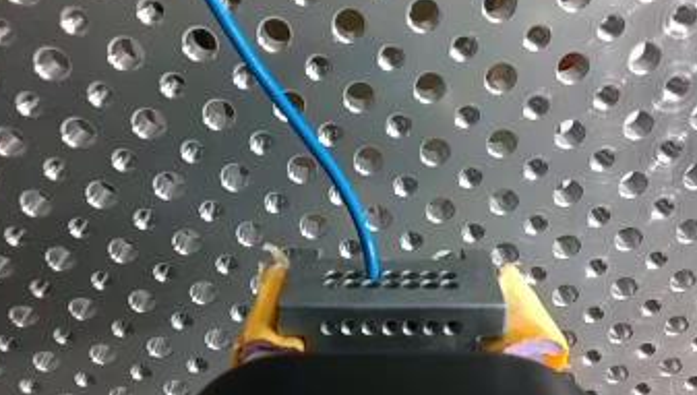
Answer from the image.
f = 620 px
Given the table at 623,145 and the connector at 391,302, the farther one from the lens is the table.
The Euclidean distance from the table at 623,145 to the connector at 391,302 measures 11.1cm.
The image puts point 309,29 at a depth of 16.7cm.
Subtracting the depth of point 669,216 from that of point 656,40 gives -2.7cm.
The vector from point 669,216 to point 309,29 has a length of 12.7cm.
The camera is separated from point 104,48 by 16.9cm.
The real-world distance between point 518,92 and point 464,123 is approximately 1.7cm.
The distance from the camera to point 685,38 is 16.9cm.
